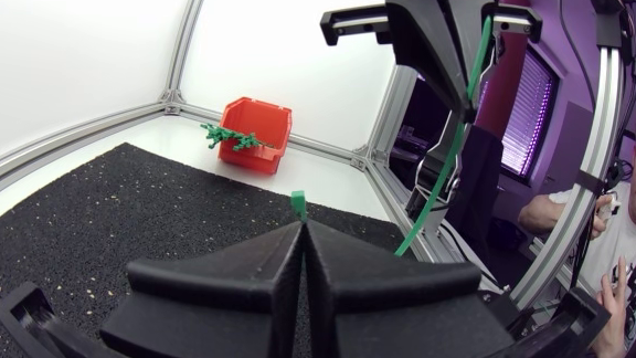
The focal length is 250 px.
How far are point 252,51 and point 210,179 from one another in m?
0.49

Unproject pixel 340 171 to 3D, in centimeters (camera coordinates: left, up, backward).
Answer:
(-6.5, 2.0, -72.1)

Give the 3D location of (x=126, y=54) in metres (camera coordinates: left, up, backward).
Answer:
(0.472, 0.299, -0.426)

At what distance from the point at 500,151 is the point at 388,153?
69.8cm

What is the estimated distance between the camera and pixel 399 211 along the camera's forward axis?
1.650ft

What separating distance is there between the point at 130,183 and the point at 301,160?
46.4cm

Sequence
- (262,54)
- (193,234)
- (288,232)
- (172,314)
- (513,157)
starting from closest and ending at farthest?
1. (172,314)
2. (288,232)
3. (193,234)
4. (262,54)
5. (513,157)

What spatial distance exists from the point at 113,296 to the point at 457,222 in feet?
4.30

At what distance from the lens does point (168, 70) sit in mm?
658

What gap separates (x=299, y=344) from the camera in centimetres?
19.5

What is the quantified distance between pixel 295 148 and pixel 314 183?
0.25m

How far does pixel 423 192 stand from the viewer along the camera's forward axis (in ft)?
1.48

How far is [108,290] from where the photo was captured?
6.01 inches

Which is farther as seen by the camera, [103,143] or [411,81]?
[411,81]

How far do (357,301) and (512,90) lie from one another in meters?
2.62

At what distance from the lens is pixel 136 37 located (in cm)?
43.2

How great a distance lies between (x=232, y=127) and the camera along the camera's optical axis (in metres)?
0.58

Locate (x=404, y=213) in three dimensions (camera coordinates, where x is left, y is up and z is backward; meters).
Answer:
(-0.177, -0.073, -0.488)

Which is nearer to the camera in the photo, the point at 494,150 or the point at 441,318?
the point at 441,318

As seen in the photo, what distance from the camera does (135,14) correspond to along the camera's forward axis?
0.39 m

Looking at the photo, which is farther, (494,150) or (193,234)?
(494,150)

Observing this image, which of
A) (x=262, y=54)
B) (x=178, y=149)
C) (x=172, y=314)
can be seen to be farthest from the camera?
(x=262, y=54)

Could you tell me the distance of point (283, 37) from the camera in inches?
26.86
